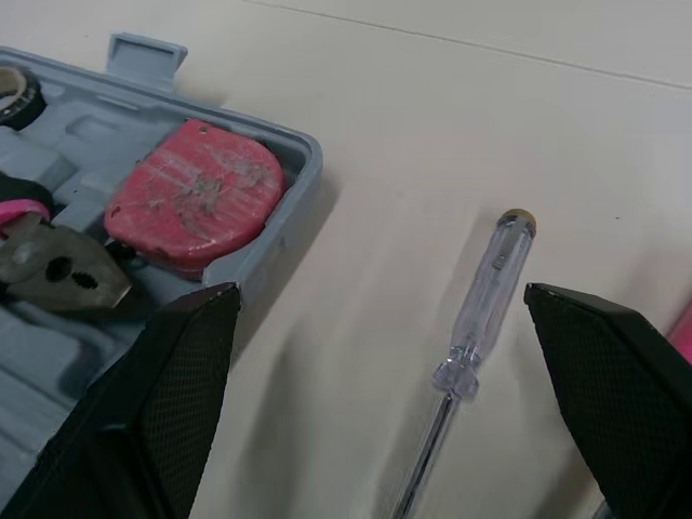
What is the distance between the camera and the spot at (x=331, y=205)? [centimeters]
I'd say 17.0 centimeters.
By how much does the camera's distance to the spot at (x=434, y=301) exceed its distance to the spot at (x=415, y=469)? [centimeters]
My estimate is 2.7 centimeters.
Seen from the camera, which is farther off, the spot at (x=67, y=84) or the red tape measure @ (x=195, y=205)?
Probably the spot at (x=67, y=84).
How distant is the red tape measure @ (x=195, y=205) from the spot at (x=332, y=328)? [centimeters]
Estimated: 6.6 centimeters.
What's the depth to the spot at (x=332, y=328)? [centimeters]
14.3 centimeters.
So how far is the spot at (x=415, y=469) from the spot at (x=387, y=409)? [centimeters]
Estimated: 1.8 centimeters.
